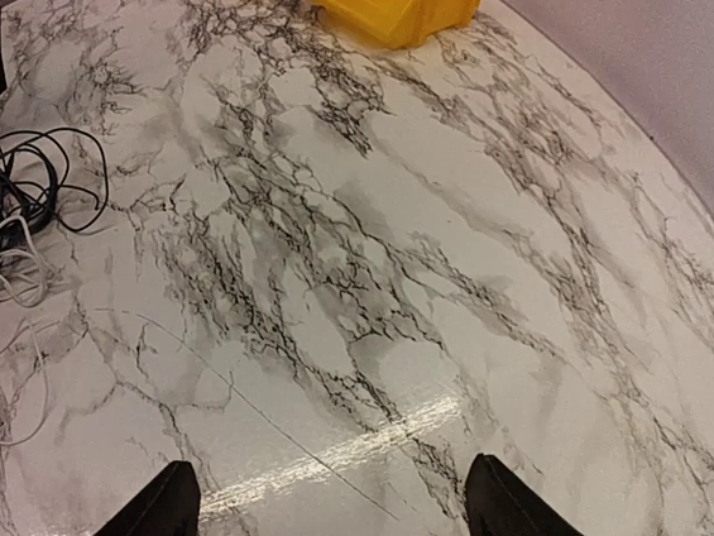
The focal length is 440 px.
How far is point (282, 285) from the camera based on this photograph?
257 millimetres

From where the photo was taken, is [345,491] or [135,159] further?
[135,159]

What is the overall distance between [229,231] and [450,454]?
0.622 feet

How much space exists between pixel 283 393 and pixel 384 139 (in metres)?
0.205

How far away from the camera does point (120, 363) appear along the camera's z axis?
0.220m

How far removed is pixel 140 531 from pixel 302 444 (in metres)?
0.158

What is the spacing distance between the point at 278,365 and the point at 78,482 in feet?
0.438

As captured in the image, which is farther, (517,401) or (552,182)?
(552,182)

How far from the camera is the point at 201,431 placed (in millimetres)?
209

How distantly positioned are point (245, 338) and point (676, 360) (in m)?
0.303

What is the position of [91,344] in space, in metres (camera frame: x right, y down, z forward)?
(-0.157, 0.046, 0.223)

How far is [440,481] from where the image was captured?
211 mm

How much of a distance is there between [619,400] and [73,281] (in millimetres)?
364

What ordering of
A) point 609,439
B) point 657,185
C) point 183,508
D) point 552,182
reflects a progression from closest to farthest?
point 183,508 < point 609,439 < point 552,182 < point 657,185

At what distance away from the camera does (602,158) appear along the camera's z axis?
35.5 cm

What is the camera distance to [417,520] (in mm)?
199

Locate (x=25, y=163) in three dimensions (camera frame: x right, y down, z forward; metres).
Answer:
(-0.276, -0.088, 0.284)

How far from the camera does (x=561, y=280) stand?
0.282m

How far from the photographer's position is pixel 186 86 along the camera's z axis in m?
0.341

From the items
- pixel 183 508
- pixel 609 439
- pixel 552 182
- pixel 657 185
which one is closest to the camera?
pixel 183 508

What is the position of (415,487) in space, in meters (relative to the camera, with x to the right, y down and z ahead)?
(0.032, 0.114, 0.208)

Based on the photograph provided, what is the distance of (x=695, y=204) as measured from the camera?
348 mm
